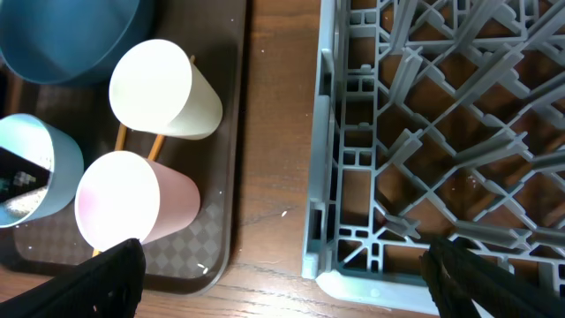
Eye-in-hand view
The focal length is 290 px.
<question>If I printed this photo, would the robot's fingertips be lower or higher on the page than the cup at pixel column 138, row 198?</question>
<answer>Lower</answer>
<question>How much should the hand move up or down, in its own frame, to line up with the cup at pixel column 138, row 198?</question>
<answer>Down 4.6 cm</answer>
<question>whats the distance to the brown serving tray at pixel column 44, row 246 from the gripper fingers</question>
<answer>Approximately 36.3 cm</answer>
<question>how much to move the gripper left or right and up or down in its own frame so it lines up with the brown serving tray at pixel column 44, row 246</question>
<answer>Left 27.2 cm and down 15.8 cm</answer>
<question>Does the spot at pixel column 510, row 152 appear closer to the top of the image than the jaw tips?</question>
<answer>Yes</answer>
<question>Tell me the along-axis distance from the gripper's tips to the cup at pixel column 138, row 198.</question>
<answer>Approximately 10.9 cm</answer>
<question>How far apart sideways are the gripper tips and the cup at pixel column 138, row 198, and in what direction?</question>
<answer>Left 10.7 cm</answer>
